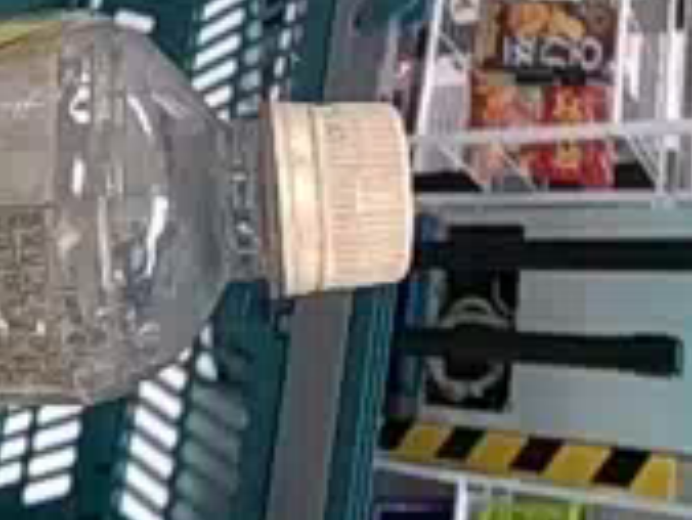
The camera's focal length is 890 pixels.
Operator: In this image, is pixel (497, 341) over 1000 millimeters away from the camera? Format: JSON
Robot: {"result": true}
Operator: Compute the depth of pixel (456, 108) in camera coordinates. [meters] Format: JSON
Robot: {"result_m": 1.428}
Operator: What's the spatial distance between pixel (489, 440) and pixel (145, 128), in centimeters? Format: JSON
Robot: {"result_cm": 214.9}
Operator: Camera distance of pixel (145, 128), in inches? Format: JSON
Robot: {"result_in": 5.3}
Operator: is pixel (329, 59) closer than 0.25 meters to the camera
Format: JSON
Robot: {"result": false}
